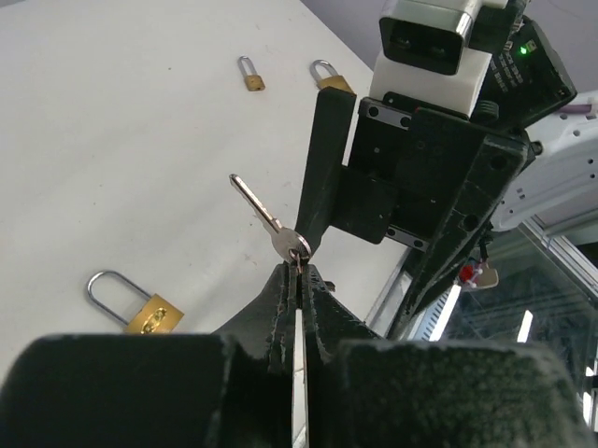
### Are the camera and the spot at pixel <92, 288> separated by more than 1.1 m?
No

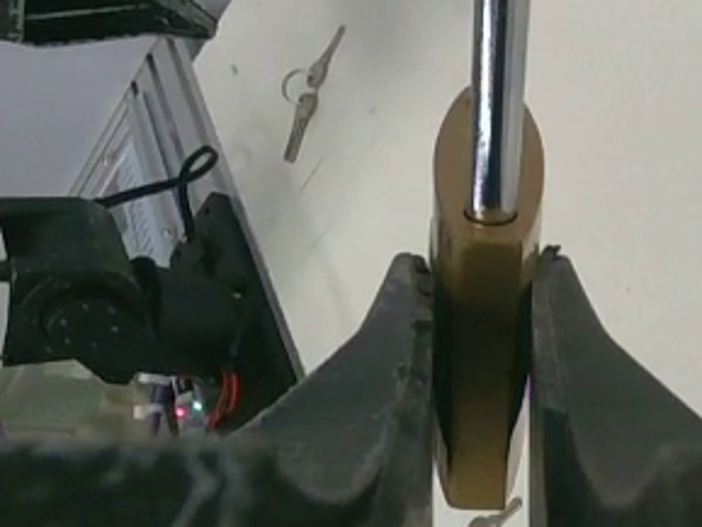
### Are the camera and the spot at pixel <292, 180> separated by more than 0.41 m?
Yes

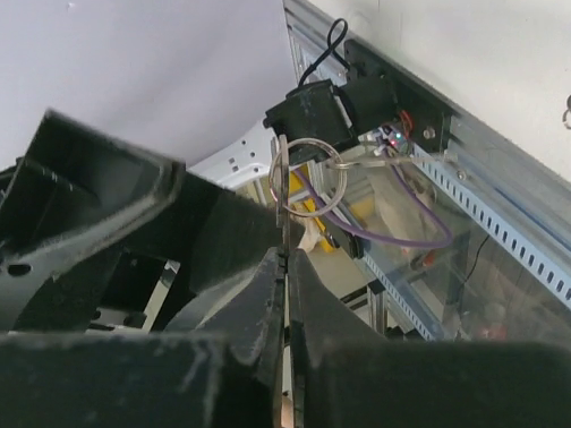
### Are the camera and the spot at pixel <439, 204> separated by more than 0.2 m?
Yes

